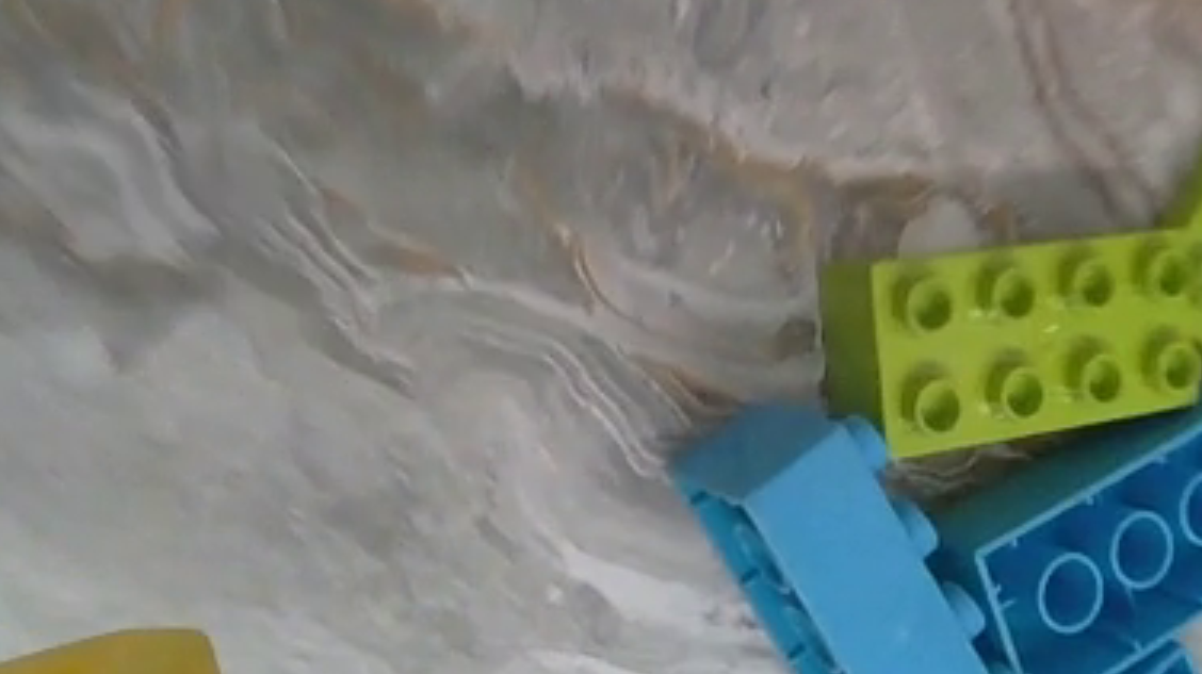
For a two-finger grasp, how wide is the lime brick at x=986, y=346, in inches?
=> About 1.2 in across.
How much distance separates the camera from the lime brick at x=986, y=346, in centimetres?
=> 20.5 cm from the camera.
